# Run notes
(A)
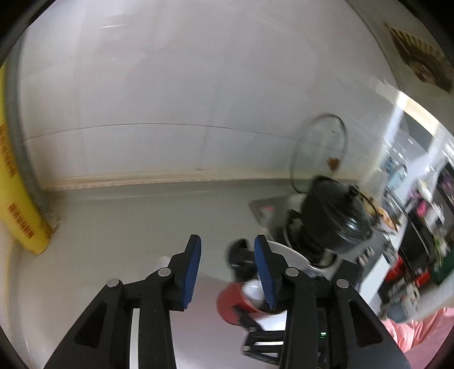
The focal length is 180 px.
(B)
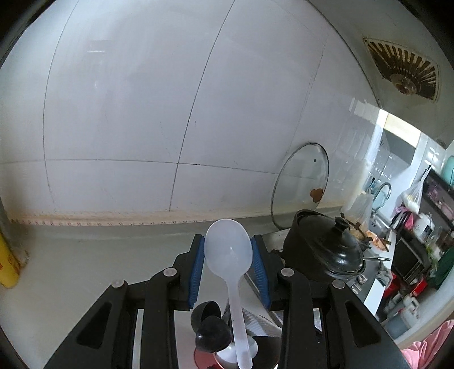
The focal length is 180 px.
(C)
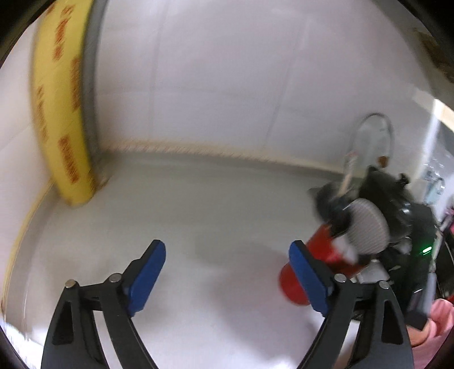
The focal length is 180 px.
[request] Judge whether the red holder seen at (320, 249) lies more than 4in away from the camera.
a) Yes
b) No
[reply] a) Yes
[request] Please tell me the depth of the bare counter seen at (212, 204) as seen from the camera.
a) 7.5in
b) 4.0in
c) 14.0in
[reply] c) 14.0in
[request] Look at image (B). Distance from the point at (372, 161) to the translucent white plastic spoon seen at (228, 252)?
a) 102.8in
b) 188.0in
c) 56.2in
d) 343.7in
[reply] c) 56.2in
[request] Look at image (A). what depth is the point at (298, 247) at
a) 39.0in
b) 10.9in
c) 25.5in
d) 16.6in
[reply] d) 16.6in
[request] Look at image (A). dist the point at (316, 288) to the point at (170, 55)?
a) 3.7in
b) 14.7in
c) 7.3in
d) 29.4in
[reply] b) 14.7in
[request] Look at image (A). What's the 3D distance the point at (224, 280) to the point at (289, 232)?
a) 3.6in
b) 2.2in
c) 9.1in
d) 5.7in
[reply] c) 9.1in
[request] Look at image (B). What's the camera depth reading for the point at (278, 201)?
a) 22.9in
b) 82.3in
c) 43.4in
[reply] a) 22.9in
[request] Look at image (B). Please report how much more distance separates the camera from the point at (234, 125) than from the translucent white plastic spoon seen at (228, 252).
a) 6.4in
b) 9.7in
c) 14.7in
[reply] b) 9.7in
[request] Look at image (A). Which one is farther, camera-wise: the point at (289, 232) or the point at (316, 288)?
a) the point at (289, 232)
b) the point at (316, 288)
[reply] a) the point at (289, 232)
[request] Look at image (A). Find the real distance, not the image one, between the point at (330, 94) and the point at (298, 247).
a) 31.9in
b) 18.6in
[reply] b) 18.6in
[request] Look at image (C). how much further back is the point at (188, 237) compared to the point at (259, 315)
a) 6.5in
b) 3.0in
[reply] b) 3.0in
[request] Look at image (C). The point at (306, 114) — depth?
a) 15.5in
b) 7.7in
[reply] a) 15.5in
